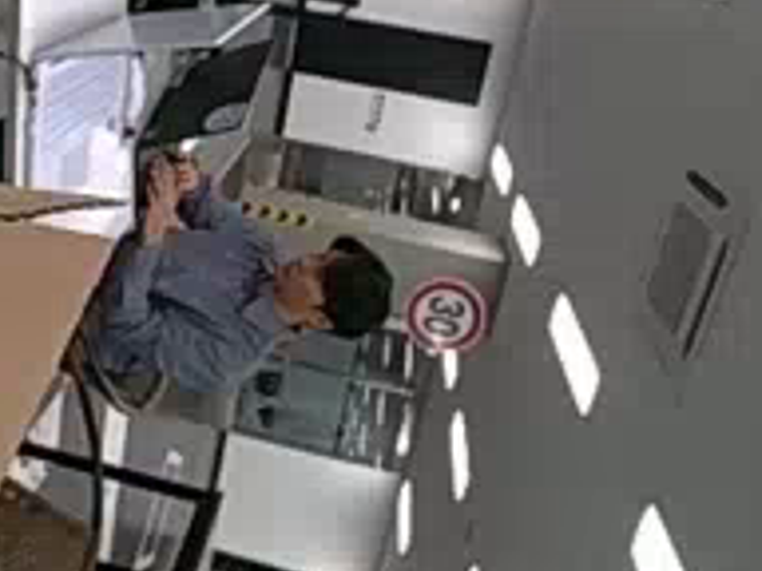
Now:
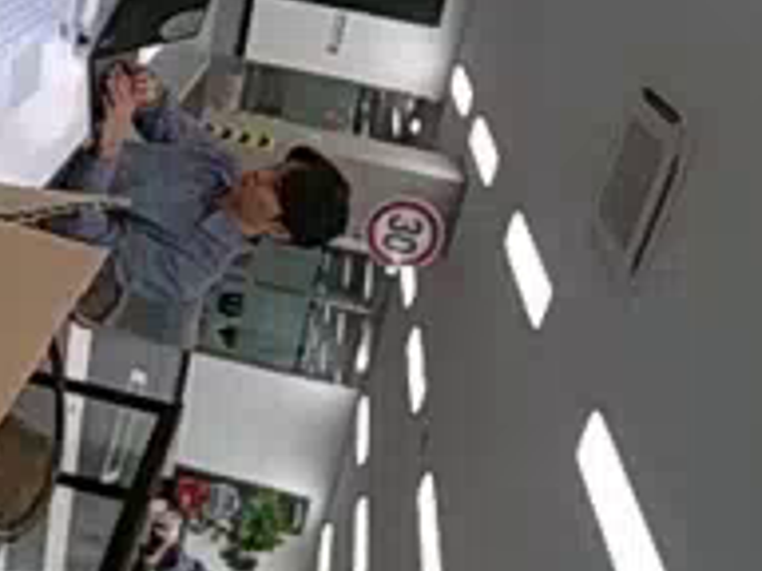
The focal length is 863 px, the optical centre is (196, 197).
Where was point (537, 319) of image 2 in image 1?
[585, 406]
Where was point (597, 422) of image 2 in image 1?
[653, 518]
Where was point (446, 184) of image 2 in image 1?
[487, 263]
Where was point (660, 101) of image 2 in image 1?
[707, 184]
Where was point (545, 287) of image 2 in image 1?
[593, 372]
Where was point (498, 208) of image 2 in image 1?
[542, 289]
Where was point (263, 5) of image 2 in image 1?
[302, 84]
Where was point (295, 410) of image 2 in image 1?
[335, 495]
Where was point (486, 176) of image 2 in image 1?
[528, 256]
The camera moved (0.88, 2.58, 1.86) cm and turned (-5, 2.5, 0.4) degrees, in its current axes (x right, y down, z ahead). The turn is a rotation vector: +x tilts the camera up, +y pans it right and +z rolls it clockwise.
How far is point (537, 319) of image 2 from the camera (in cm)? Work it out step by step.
Match in image 1: (585, 406)
Lens distortion: small
Without the rotation = (585, 406) rotated by (5, -2.5, -0.4) degrees = (536, 322)
Disparity in y = 322 - 319 = 3 px, too small to triangulate
Estimated depth ≈ 513.9 cm
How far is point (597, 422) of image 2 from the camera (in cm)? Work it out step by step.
Match in image 1: (653, 518)
Lens distortion: small
Without the rotation = (653, 518) rotated by (5, -2.5, -0.4) degrees = (596, 426)
Disparity in y = 426 - 422 = 4 px, too small to triangulate
Estimated depth ≈ 393.6 cm
